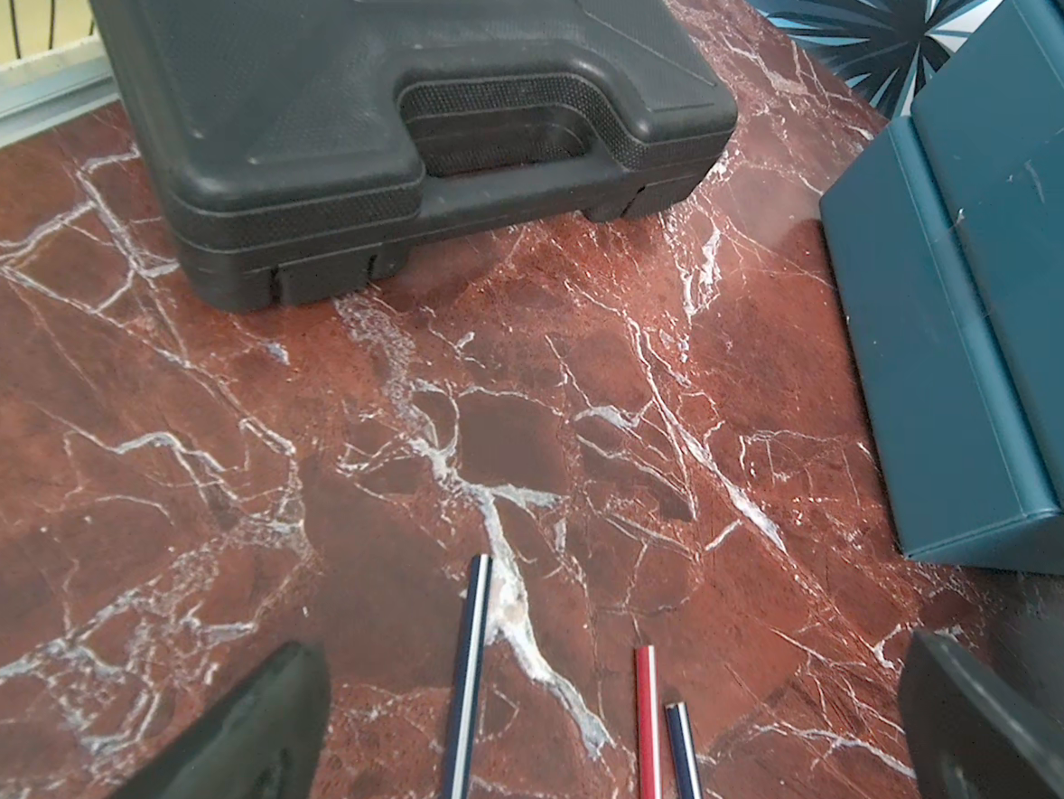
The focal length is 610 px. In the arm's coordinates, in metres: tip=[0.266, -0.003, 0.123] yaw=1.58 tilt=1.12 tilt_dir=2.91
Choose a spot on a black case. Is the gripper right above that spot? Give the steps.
Black case: pixel (401, 56)
Going straight down, the gripper lands at: (443, 707)
Gap right in the image ≈ -0.057 m
Gap up in the image ≈ 0.180 m
Image right, in the arm's axes = (cos(yaw), sin(yaw)) = (cos(1.58), sin(1.58)) = (-0.009, 1.000)
Image up, in the arm's axes = (-sin(yaw), cos(yaw)) = (-1.000, -0.009)
Move = gap right * image right + gap up * image up = -0.057 * (-0.009, 1.000) + 0.180 * (-1.000, -0.009) = (-0.179, -0.059) m
New position = tip + move = (0.266, -0.003) + (-0.179, -0.059) = (0.087, -0.062) m
Distance to move = sqrt((-0.179)^2 + (-0.059)^2) = 0.188 m
Lined up (within 0.02 m)? 0.188 >= 0.02, so no
